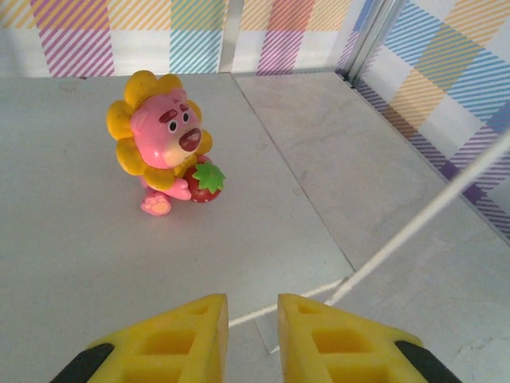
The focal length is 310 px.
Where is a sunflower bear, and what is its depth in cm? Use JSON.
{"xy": [154, 125], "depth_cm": 13.7}
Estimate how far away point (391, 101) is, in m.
0.674
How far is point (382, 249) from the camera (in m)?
0.144
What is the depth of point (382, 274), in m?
0.376
